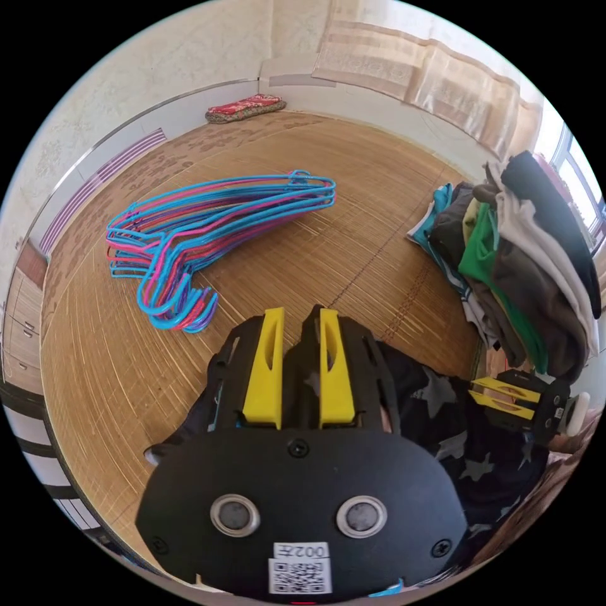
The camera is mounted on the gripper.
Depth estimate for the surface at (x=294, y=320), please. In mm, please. 271 mm
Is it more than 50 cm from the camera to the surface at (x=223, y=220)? no
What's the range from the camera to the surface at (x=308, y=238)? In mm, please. 341 mm
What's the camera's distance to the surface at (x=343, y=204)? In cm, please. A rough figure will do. 39 cm
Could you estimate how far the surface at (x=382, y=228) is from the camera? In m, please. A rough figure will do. 0.37 m
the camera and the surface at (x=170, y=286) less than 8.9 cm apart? no
